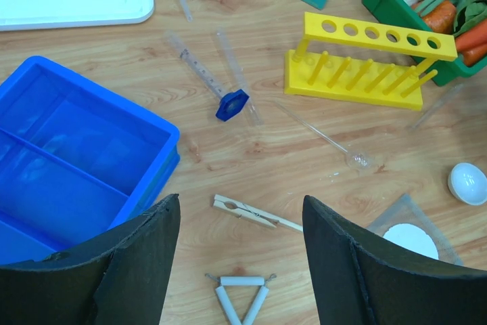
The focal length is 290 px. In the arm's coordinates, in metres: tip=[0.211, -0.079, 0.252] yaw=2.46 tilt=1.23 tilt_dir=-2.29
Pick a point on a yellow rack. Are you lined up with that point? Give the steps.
Yellow rack: at (325, 76)
Where the gripper would land if lowered vertically: (219, 241)
Error right in the picture ≈ 0.160 m
Error up in the picture ≈ 0.257 m
Picture right, in the arm's axes = (cos(yaw), sin(yaw)) = (cos(2.46), sin(2.46)) = (-0.777, 0.630)
Picture up, in the arm's axes = (-sin(yaw), cos(yaw)) = (-0.630, -0.777)
Move = error right × picture right + error up × picture up = 0.160 × (-0.777, 0.630) + 0.257 × (-0.630, -0.777) = (-0.286, -0.099) m
New position = tip + move = (0.211, -0.079) + (-0.286, -0.099) = (-0.075, -0.178) m
Distance to move = √((-0.286)² + (-0.099)²) = 0.303 m
Lined up (within 0.02 m)? 0.303 ≥ 0.02, so no
